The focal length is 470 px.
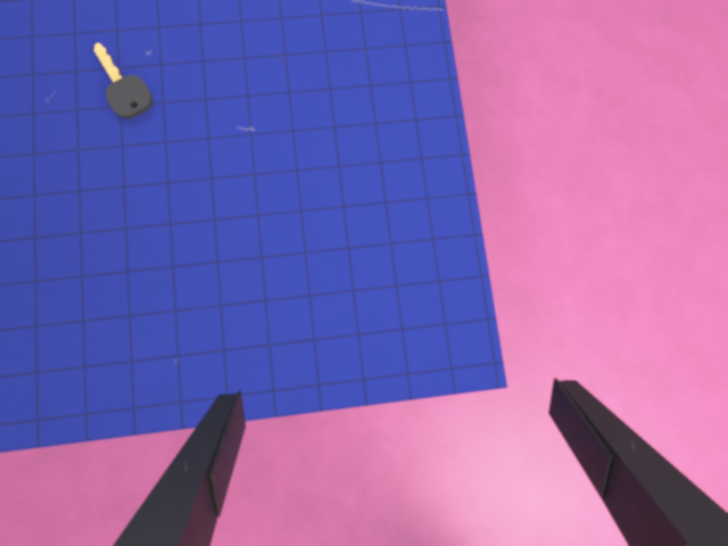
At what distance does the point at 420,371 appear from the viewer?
249mm

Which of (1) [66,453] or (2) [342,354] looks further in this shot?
(1) [66,453]

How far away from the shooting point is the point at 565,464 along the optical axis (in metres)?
0.914

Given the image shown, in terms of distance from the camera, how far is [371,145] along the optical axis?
26.8 cm

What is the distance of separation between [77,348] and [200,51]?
178 millimetres

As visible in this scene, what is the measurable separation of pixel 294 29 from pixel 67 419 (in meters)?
0.247

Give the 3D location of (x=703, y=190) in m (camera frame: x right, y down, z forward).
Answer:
(0.737, -0.179, 1.016)

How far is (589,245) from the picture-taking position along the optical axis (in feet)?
3.232

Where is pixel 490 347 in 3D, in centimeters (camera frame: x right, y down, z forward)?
(6.9, 4.0, 25.3)

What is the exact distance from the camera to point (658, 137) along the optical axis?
1.031m

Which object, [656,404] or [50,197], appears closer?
[50,197]

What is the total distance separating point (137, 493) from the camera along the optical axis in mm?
869

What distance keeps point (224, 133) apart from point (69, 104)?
0.288 feet

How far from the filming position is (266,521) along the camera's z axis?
34.34 inches

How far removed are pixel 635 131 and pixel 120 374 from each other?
1.130m

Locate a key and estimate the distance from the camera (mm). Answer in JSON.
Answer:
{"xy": [124, 89], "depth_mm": 262}

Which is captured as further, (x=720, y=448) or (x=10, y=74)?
(x=720, y=448)

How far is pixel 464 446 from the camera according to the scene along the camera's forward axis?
91.0 centimetres
